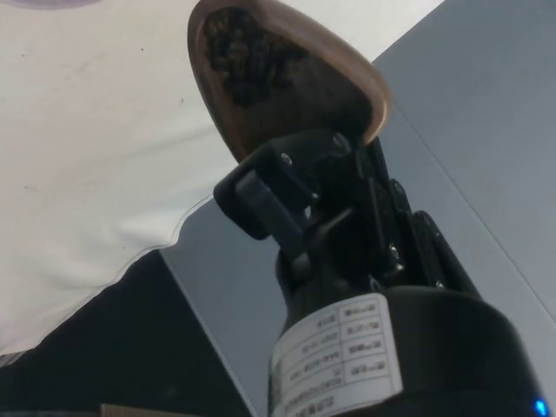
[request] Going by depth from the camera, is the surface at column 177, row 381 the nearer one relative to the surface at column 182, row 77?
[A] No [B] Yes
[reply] [A]
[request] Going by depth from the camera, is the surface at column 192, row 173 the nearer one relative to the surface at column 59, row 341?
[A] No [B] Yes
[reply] [B]
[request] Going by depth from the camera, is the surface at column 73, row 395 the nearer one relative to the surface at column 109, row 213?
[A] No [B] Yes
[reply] [A]
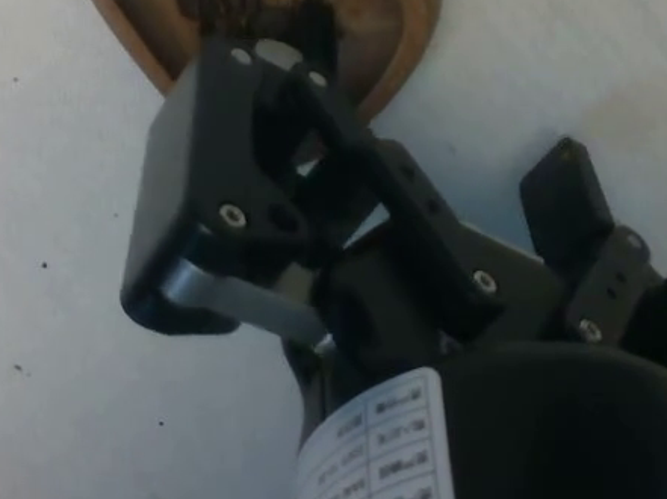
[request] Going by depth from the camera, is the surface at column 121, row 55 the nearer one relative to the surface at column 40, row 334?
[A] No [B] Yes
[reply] [B]
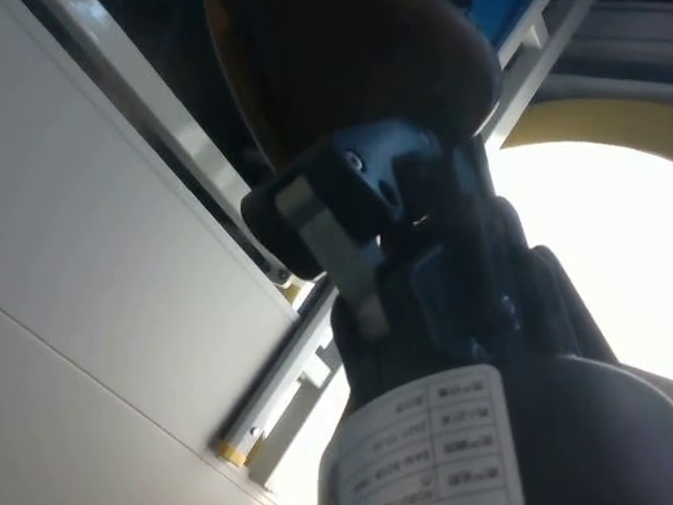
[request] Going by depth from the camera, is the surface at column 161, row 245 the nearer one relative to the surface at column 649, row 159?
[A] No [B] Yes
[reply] [B]
